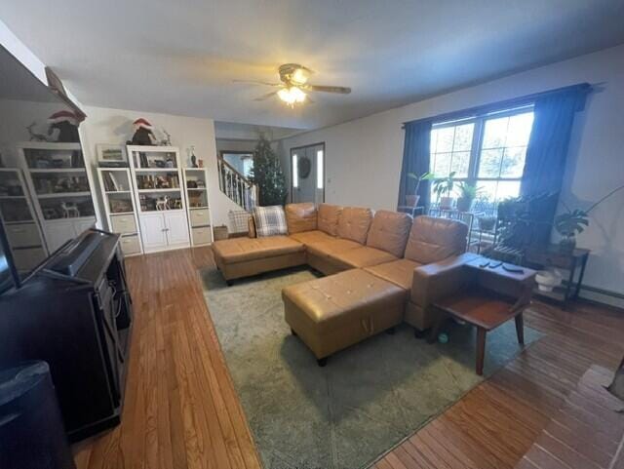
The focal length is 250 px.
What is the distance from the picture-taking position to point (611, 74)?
2344 mm

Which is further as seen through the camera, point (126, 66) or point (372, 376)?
point (126, 66)

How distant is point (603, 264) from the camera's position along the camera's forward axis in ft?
8.27

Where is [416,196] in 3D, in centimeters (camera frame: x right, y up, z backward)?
(163, 59, -395)

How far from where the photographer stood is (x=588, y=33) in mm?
2074

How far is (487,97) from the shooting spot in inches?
126

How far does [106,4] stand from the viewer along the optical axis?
163 centimetres

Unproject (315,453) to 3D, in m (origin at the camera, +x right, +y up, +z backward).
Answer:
(0.02, -1.06, -1.23)

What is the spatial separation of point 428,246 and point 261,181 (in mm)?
4750

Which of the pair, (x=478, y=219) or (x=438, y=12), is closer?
(x=438, y=12)

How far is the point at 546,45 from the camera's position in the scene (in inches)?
89.3

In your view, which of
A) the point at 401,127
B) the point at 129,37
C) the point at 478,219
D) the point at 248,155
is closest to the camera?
the point at 129,37

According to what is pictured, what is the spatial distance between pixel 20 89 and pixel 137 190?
10.3 ft

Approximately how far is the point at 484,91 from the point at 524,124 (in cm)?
66

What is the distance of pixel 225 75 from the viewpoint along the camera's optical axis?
2.81 m

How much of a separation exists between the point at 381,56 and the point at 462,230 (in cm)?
181

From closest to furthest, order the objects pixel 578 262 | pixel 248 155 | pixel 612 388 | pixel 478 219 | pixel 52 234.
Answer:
1. pixel 612 388
2. pixel 52 234
3. pixel 578 262
4. pixel 478 219
5. pixel 248 155

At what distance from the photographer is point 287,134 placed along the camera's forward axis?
7195 mm

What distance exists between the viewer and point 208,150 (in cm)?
500

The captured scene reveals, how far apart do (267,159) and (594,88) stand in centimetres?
550

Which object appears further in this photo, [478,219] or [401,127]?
[401,127]

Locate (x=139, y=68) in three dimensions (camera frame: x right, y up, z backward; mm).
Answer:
(-1784, 1719, -2627)

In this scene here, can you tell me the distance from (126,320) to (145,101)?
3.28 meters
